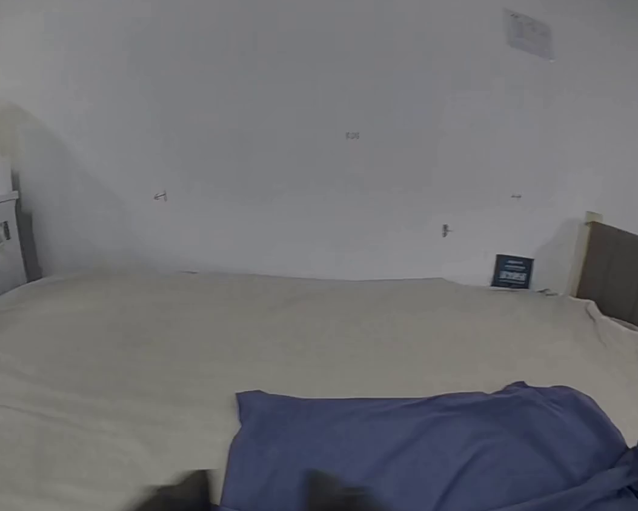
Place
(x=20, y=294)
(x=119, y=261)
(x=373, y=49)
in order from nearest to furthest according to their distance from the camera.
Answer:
(x=20, y=294) → (x=373, y=49) → (x=119, y=261)

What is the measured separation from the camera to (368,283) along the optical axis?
1071 mm

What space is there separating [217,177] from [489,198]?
935 mm

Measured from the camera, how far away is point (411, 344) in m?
0.674

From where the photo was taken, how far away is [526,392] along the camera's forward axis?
1.584ft

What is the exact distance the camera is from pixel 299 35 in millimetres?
1005

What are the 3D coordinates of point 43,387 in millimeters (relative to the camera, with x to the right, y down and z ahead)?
(-450, 201, 407)

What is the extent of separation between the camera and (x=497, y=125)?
1081 millimetres

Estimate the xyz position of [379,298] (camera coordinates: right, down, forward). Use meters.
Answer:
(0.167, 0.113, 0.930)

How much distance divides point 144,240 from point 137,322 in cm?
56.4

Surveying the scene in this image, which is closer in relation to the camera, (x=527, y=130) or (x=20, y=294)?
(x=20, y=294)

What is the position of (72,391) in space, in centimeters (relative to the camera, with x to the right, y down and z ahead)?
(-38.6, 20.3, 41.2)

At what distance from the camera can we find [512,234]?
3.832 feet

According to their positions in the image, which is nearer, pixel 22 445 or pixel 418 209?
pixel 22 445

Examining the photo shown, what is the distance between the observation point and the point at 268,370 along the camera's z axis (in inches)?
21.34

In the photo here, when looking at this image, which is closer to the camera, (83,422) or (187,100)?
(83,422)

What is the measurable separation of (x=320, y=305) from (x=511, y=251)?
31.77 inches

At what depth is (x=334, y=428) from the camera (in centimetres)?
41.4

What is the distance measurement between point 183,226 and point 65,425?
874 millimetres

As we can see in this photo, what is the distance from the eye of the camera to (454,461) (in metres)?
0.360

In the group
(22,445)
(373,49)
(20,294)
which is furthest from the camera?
(373,49)

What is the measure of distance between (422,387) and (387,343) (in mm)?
153

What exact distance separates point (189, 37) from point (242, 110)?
33.7cm
